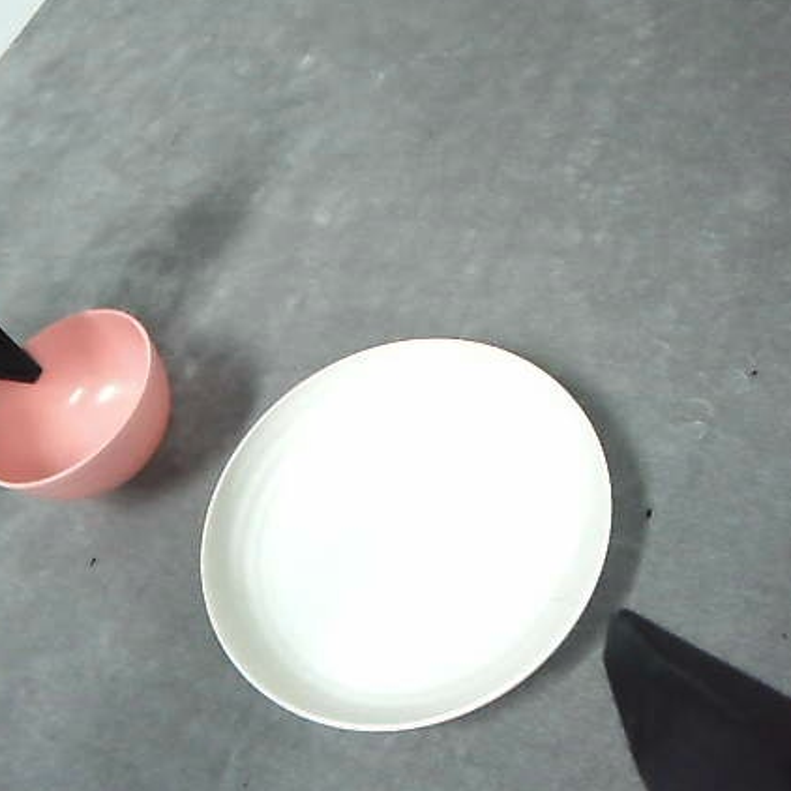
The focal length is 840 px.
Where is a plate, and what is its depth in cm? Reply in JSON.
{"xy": [405, 527], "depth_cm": 41.5}
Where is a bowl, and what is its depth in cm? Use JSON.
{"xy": [74, 411], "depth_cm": 54.2}
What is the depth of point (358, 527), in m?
0.425
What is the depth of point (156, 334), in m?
0.582
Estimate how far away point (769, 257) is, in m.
0.416
